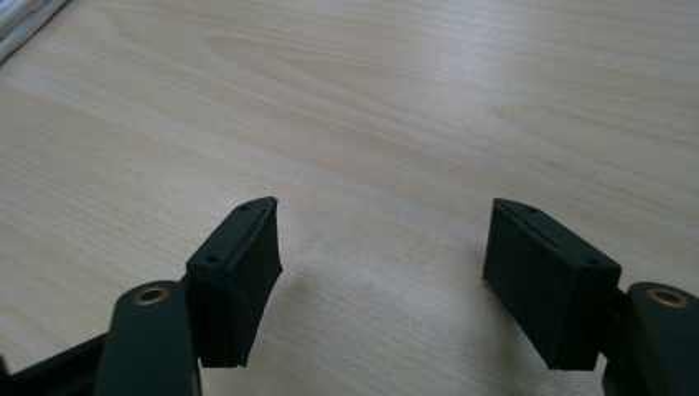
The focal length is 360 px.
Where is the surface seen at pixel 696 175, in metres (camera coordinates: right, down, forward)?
(0.122, -0.008, 0.124)

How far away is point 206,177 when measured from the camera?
0.139m

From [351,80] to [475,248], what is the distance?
9.3cm

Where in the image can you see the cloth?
[20,20]

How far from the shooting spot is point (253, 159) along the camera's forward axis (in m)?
0.142

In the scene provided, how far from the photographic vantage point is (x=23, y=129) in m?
0.160

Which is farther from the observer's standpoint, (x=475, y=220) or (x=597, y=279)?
(x=475, y=220)

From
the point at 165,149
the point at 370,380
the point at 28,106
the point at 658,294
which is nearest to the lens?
the point at 658,294

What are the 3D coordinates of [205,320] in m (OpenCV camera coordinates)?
(-0.027, 0.023, 0.067)

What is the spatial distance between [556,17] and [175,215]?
0.646 feet

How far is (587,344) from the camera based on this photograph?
0.067 m

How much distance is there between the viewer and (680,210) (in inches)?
4.66

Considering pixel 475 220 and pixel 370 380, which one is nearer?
pixel 370 380

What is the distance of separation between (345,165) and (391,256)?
40 millimetres

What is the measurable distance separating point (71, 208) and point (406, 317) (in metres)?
0.130

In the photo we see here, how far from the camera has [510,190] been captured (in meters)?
0.126

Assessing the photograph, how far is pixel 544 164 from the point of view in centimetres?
13.1

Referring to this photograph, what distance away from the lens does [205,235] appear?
0.412 ft
